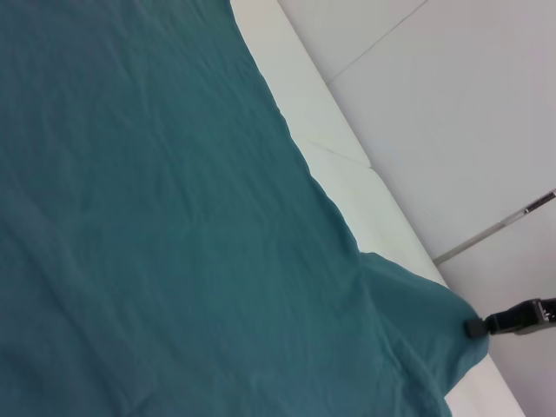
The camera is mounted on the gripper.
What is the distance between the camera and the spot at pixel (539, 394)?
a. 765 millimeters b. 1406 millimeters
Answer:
a. 765 millimeters
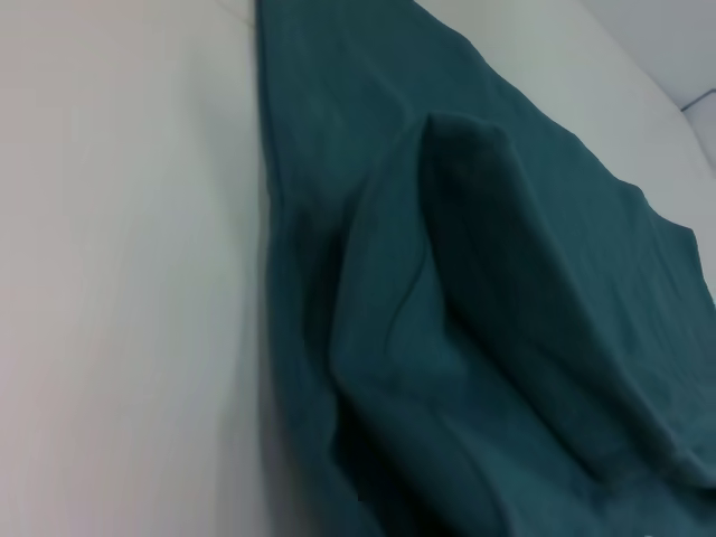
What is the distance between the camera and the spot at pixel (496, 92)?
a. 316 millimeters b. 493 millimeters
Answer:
b. 493 millimeters
